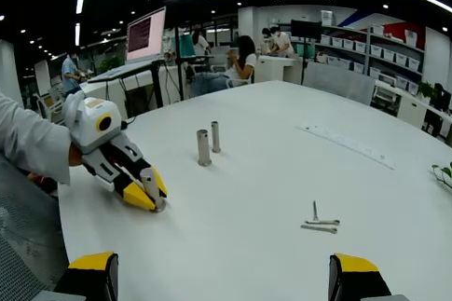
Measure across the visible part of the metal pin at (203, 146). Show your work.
Real span ≈ 6.7 cm
Endpoints: (203, 129), (204, 166)
Span in pixels = sqrt((204 - 203)^2 + (166 - 129)^2) = 37 px
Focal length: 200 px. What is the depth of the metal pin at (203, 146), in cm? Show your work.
Depth = focal length * real span / span in pixels = 200 * 6.7 / 37 = 36.2 cm
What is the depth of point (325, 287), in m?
0.161
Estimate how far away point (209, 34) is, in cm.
535.5
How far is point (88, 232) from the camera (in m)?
0.238
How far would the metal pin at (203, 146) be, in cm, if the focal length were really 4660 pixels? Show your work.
Depth = focal length * real span / span in pixels = 4660 * 6.7 / 37 = 843.8 cm
